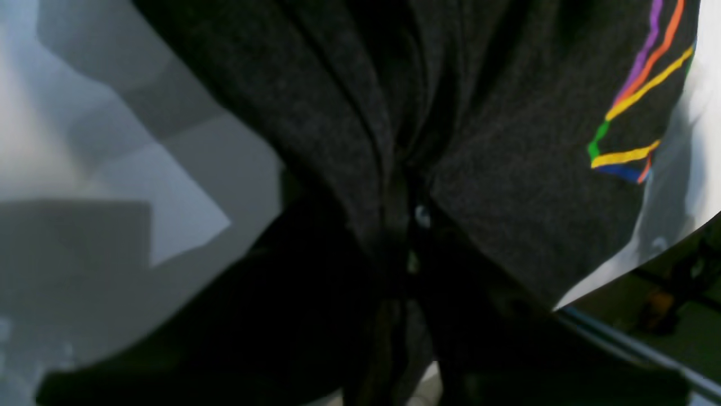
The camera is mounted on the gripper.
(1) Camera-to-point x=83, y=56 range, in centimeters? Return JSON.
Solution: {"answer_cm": 7.8}
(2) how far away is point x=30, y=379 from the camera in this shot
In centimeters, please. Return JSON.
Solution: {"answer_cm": 9.2}
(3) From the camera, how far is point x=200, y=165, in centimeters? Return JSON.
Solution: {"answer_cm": 9.3}
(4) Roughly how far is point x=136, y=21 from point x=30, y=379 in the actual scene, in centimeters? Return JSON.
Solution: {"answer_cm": 11.2}
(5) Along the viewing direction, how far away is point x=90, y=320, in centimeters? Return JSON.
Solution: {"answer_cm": 9.5}
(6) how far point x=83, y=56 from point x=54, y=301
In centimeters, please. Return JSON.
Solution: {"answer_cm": 7.1}
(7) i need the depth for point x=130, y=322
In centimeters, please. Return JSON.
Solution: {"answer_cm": 9.9}
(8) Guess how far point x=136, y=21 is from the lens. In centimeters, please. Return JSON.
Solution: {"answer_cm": 8.1}
